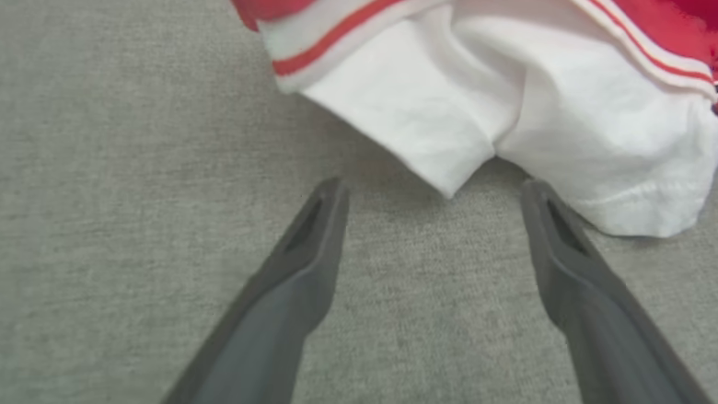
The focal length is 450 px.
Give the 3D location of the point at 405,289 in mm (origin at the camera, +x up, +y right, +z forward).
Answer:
(-25, 14, 133)

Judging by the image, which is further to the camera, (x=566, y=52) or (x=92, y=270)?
(x=92, y=270)

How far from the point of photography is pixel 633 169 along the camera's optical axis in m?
0.12

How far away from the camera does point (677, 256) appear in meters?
0.14

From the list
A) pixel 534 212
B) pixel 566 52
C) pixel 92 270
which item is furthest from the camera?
pixel 92 270

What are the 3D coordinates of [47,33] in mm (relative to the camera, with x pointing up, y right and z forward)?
(64, -116, 185)

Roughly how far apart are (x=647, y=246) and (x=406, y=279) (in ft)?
0.28

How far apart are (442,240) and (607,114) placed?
0.06 m

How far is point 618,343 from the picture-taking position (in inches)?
2.47

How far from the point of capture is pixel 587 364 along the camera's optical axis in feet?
0.22

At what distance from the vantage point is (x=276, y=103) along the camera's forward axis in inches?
6.59

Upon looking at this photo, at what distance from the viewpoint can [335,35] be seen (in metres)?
0.11

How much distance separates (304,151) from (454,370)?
0.08 metres

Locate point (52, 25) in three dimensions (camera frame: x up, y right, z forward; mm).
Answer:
(68, -117, 188)

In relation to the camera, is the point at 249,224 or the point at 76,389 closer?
the point at 76,389

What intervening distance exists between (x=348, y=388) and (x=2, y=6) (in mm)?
200

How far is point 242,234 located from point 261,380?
7.5 cm

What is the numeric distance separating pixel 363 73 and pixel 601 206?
8.7cm

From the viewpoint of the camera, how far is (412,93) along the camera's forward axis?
11.9 cm

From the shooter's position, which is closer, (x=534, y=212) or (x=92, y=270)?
(x=534, y=212)

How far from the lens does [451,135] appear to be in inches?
4.78

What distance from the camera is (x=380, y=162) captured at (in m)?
0.15

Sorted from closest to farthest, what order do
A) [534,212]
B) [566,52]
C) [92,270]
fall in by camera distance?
[534,212] → [566,52] → [92,270]
